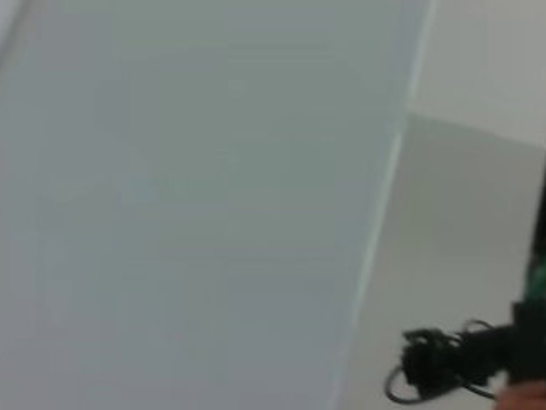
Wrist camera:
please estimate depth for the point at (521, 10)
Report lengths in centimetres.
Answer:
Its depth is about 223.6cm.
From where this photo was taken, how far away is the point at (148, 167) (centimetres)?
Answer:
Its depth is about 92.1cm.
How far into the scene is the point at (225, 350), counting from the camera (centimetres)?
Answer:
Looks like 86.2cm.
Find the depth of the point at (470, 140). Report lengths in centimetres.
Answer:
Close to 210.4cm.
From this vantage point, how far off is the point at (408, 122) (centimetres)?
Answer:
Approximately 211.4cm.
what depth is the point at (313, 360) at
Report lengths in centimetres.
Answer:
Roughly 86.3cm.
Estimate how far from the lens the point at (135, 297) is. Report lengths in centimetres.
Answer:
Roughly 87.6cm.
